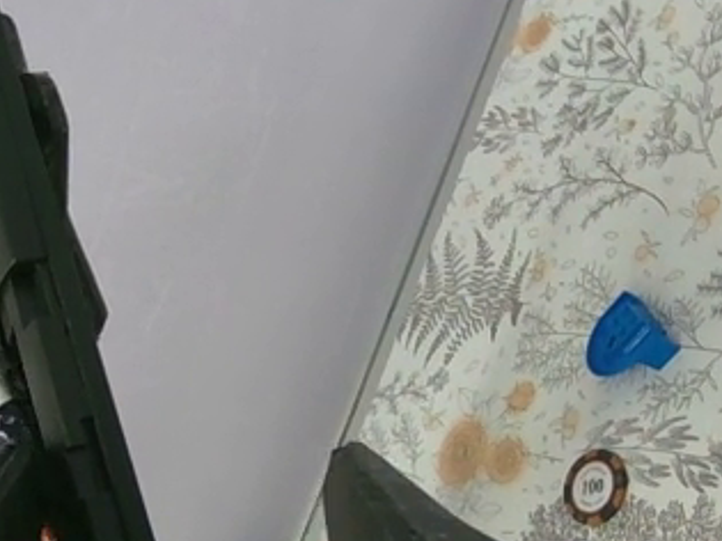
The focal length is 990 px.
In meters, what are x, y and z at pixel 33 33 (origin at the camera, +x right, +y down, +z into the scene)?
(-0.232, -0.169, 0.687)

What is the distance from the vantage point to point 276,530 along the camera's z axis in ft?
2.651

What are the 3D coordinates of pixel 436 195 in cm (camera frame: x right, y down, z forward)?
(5.4, -5.6, 78.4)

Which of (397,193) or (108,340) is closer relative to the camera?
(108,340)

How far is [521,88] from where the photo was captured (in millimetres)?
723

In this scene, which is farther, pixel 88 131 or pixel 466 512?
pixel 88 131

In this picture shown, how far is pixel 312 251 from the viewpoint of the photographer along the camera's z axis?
814 millimetres

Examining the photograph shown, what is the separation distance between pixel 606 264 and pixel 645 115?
0.299 feet

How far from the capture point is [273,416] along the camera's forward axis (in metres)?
0.815

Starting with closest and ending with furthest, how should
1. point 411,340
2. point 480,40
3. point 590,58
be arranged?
point 590,58 → point 411,340 → point 480,40

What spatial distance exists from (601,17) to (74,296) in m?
0.592

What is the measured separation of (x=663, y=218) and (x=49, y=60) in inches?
16.54

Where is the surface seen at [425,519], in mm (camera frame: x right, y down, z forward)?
(7, 27, 110)

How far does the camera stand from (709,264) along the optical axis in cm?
53.0

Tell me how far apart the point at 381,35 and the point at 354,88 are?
0.156 ft

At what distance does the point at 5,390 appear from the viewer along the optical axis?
148mm

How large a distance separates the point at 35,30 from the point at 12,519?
63.4 cm

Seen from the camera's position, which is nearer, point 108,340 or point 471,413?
point 471,413

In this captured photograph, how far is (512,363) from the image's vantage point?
2.048ft

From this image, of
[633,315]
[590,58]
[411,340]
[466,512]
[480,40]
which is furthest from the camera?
[480,40]

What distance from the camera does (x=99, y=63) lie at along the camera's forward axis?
2.338 ft

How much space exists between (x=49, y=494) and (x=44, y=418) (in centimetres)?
1.1

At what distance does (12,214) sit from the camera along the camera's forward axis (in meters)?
0.145
